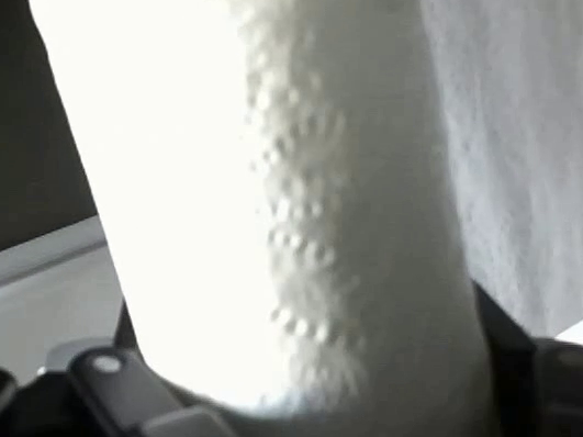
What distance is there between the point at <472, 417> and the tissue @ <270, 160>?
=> 0.055 meters
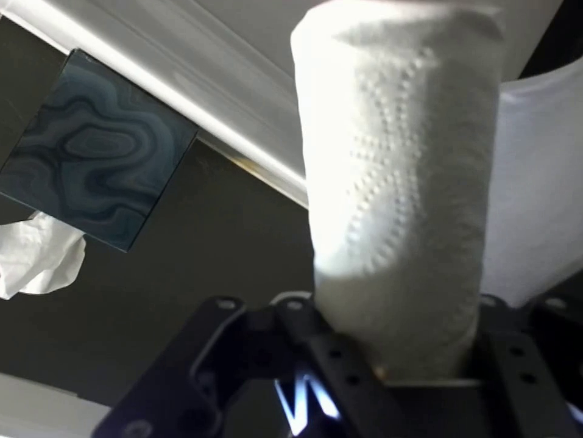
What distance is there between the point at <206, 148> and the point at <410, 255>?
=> 0.459 meters
